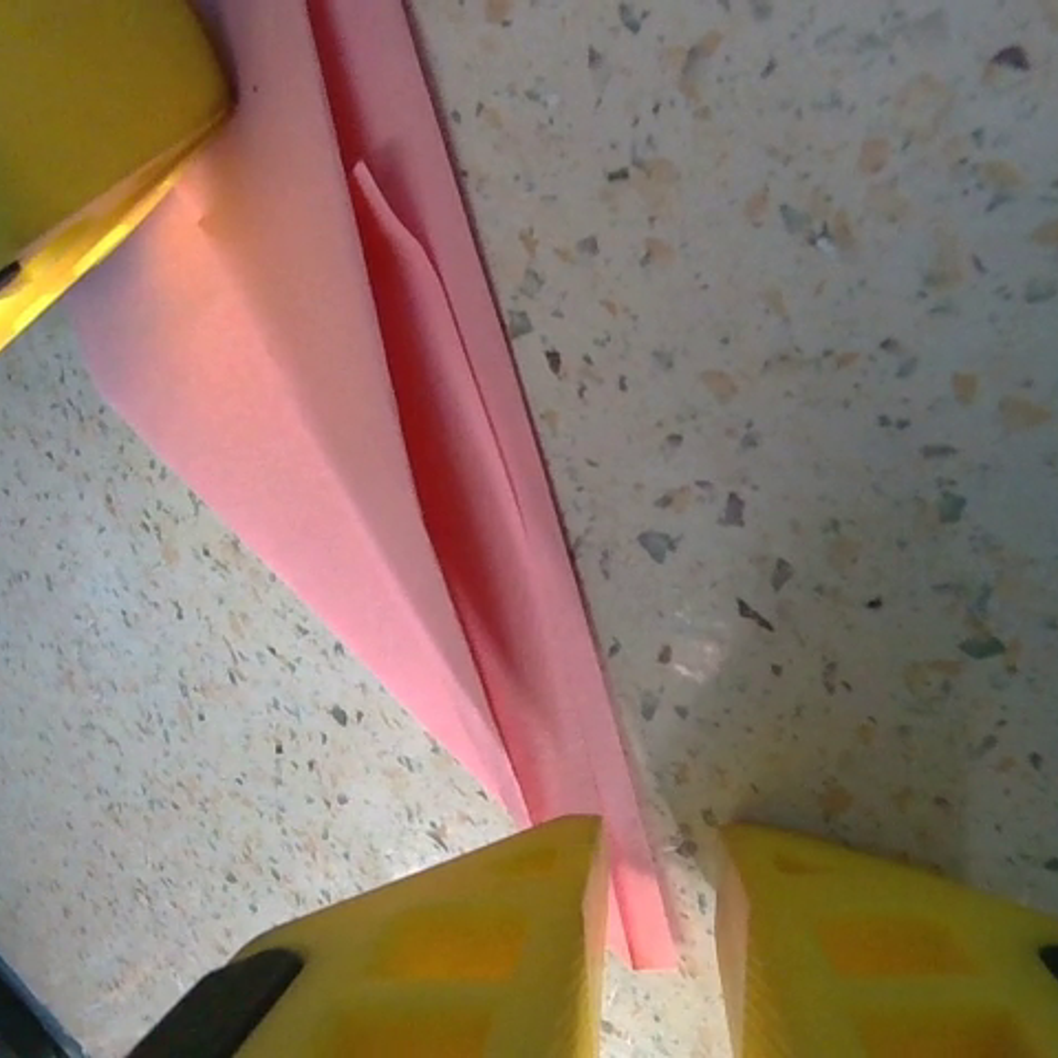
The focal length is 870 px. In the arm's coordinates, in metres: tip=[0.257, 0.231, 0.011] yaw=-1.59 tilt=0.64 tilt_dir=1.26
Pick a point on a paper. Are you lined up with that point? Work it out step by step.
Paper: at (296, 336)
Where the gripper would land, going straight down: (679, 843)
Offset right in the image ~ -0.057 m
Offset up in the image ~ 0.054 m
Image right, in the arm's axes = (cos(yaw), sin(yaw)) = (cos(-1.59), sin(-1.59)) = (-0.019, -1.000)
Image up, in the arm's axes = (-sin(yaw), cos(yaw)) = (1.000, -0.019)
Move = offset right * image right + offset up * image up = -0.057 * (-0.019, -1.000) + 0.054 * (1.000, -0.019) = (0.055, 0.056) m
New position = tip + move = (0.257, 0.231) + (0.055, 0.056) = (0.312, 0.287) m
Distance to move = sqrt(0.055**2 + 0.056**2) = 0.078 m
Lined up (within 0.02 m)? 0.078 >= 0.02, so no
